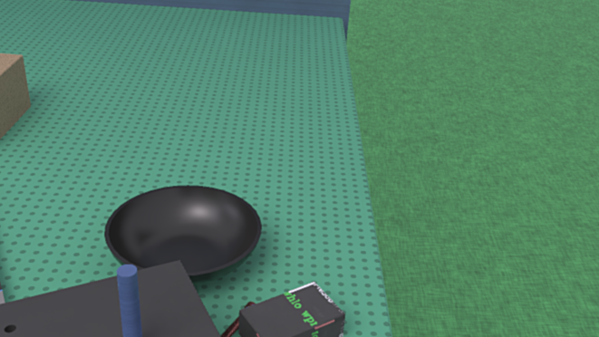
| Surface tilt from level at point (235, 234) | 39° |
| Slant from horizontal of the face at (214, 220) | 39° |
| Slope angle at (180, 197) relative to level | 62° |
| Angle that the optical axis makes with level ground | 31° |
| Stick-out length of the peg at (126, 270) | 5 centimetres |
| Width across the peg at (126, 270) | 1 centimetre |
